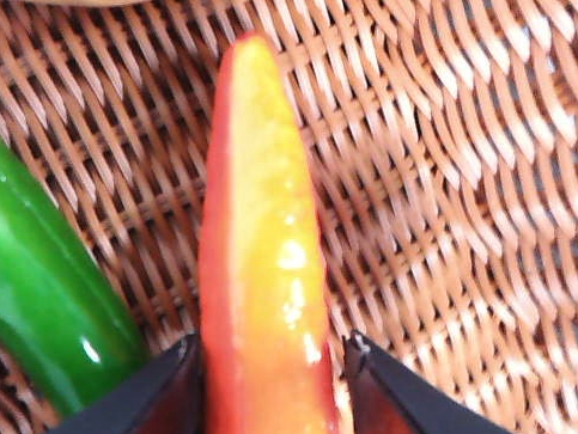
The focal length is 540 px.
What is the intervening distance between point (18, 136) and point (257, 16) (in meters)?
0.070

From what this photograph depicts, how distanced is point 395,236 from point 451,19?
5.7 cm

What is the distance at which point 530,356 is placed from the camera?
0.157m

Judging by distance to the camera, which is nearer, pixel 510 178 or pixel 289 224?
pixel 289 224

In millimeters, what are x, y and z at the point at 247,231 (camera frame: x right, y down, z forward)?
(-8, 3, 110)

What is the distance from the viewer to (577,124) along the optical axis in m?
0.125

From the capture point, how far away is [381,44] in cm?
15.5

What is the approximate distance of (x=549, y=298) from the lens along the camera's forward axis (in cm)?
14.7

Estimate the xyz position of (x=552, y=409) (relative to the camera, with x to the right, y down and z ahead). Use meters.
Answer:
(0.076, 0.056, 0.158)

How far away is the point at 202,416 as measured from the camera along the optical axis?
112 millimetres

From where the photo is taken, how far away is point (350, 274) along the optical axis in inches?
6.05

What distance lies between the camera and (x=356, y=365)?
0.110m

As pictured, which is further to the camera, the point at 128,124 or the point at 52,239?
the point at 128,124

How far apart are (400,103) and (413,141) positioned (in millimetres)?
11

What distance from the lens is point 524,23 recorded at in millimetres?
125

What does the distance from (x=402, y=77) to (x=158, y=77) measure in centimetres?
6.6

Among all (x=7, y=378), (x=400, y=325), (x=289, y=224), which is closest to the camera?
(x=289, y=224)

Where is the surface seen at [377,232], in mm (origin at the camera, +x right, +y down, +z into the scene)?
(25, 4, 155)

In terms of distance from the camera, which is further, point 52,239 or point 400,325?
point 400,325

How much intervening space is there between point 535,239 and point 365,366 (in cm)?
6.5

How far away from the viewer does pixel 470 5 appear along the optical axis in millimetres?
133

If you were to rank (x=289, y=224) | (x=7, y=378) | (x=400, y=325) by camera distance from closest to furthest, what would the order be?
(x=289, y=224)
(x=7, y=378)
(x=400, y=325)
